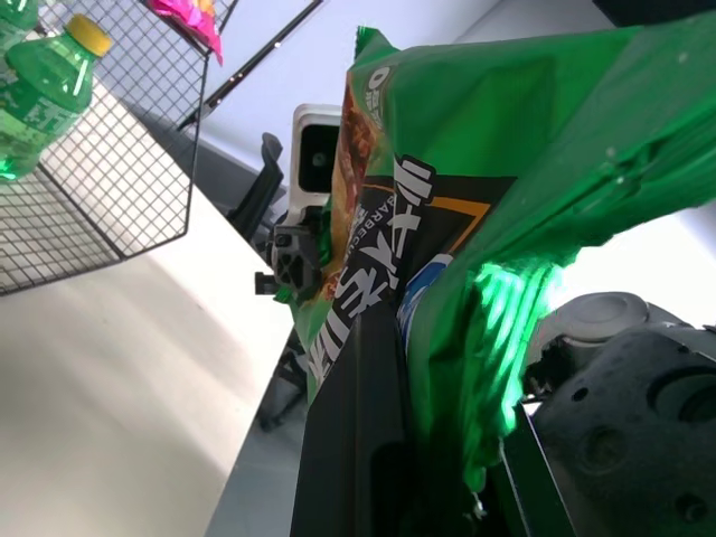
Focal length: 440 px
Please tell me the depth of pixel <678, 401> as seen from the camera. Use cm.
The camera is 18.4 cm from pixel <678, 401>.
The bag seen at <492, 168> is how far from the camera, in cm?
About 7.5 cm from the camera.
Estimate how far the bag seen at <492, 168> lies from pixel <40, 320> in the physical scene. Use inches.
Estimated: 14.0 in.
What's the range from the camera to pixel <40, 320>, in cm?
About 31.7 cm.
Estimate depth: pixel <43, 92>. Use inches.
It's 12.6 in away.
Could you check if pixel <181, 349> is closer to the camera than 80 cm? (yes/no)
yes
